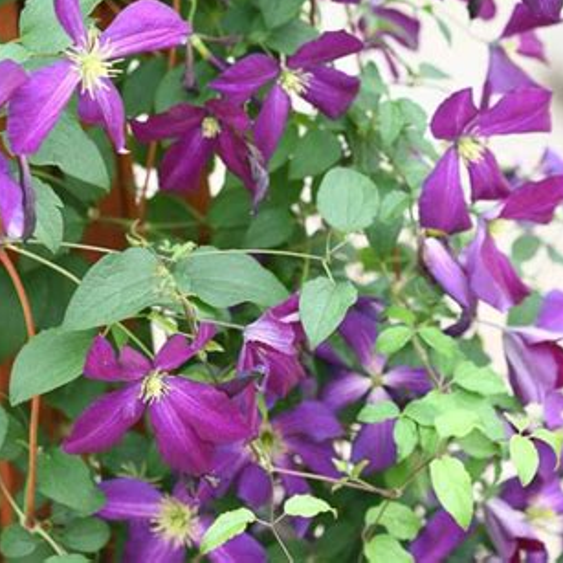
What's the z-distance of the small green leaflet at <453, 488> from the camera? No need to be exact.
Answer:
Seen from the camera, the small green leaflet at <453, 488> lies at a depth of 45in.
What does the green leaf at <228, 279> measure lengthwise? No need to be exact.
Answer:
Along its longest axis, the green leaf at <228, 279> measures 2in.
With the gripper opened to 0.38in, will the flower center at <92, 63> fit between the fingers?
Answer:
no
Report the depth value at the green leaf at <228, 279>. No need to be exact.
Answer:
The camera is separated from the green leaf at <228, 279> by 45in.
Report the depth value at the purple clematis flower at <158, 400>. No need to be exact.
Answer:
The camera depth at the purple clematis flower at <158, 400> is 44in.
